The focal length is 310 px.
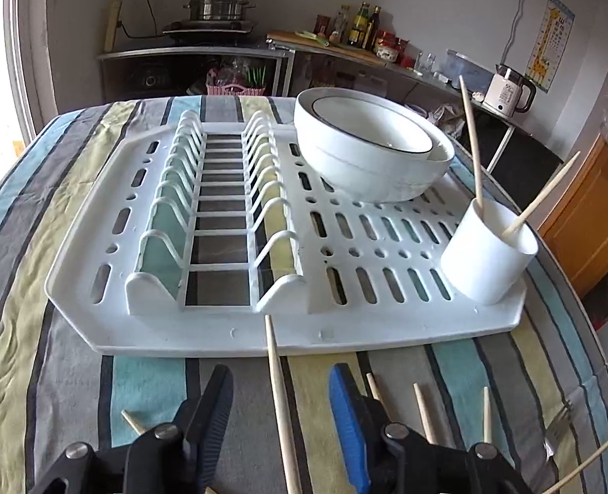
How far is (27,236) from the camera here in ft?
0.615

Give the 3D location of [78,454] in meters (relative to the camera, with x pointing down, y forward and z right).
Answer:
(0.052, 0.050, -0.059)

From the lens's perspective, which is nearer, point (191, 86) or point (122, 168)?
point (122, 168)

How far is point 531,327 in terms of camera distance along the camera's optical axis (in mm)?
237

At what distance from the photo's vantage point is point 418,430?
0.151 meters

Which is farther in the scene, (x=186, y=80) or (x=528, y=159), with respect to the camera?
(x=528, y=159)

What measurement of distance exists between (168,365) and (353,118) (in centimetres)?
28.1

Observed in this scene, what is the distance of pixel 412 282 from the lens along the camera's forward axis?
225 millimetres

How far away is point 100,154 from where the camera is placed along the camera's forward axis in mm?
286

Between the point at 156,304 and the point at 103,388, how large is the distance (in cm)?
5.8

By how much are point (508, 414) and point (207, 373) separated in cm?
21.5

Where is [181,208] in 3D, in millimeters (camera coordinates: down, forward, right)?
(-31, 217, -91)

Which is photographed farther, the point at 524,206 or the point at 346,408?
the point at 524,206

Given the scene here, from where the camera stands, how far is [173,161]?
237 millimetres

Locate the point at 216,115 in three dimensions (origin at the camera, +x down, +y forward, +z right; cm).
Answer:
(-18.4, 38.4, -11.5)

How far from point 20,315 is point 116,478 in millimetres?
172

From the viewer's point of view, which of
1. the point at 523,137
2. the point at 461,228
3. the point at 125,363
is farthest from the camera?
the point at 523,137

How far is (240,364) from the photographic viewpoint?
0.525 feet

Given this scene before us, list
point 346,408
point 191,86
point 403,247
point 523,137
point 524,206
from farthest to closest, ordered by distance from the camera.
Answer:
point 524,206 > point 523,137 > point 191,86 > point 403,247 > point 346,408

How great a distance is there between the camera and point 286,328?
17.1 centimetres

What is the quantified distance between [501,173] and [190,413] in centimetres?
197.4

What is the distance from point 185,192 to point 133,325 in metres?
0.122

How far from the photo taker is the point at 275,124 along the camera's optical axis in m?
0.363
